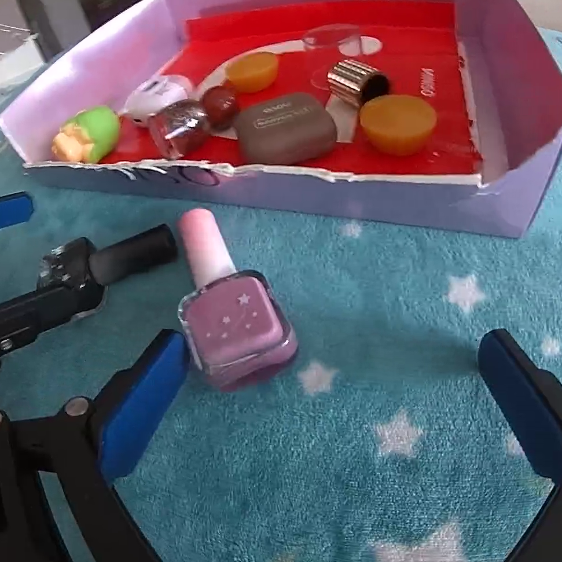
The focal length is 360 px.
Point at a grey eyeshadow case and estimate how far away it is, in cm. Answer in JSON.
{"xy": [284, 131], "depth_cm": 16.3}
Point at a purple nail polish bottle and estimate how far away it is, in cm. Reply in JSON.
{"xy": [239, 334], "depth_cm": 10.6}
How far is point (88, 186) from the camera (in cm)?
17.6
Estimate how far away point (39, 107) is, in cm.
18.1
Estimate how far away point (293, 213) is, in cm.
15.7
